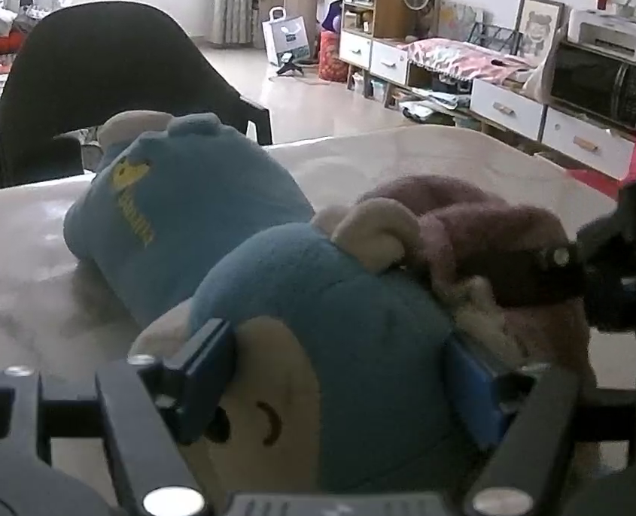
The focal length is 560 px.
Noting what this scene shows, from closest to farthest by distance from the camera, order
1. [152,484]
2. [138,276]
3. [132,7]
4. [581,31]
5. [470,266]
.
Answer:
[152,484] → [470,266] → [138,276] → [132,7] → [581,31]

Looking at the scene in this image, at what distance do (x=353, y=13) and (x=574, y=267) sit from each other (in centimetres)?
353.1

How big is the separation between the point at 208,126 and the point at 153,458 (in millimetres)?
241

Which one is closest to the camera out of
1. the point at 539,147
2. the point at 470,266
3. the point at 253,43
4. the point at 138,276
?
the point at 470,266

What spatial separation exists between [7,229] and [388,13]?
10.278 feet

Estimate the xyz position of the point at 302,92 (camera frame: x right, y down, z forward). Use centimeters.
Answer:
(-10.7, -107.9, 355.4)

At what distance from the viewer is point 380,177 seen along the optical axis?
0.50 meters

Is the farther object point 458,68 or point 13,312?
point 458,68

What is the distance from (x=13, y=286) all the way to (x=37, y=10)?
131.50 inches

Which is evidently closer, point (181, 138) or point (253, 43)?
point (181, 138)

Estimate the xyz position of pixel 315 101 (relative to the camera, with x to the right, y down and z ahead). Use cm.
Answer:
(-1.7, -96.8, 338.2)

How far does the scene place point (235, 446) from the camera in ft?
0.44

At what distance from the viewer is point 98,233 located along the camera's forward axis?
0.911ft

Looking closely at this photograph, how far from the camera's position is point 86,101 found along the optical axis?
1.01 meters

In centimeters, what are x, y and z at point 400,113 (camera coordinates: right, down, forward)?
(47.5, -82.8, 313.8)

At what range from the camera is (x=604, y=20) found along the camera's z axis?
1.79 meters

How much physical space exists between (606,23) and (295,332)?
7.167 feet

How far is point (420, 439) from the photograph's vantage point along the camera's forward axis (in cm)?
12.6

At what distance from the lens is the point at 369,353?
12.9 centimetres

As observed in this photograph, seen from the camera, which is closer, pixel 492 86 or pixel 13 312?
pixel 13 312

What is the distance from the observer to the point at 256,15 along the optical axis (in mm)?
4477

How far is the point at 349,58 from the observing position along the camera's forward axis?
3435 mm

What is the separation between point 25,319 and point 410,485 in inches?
10.33
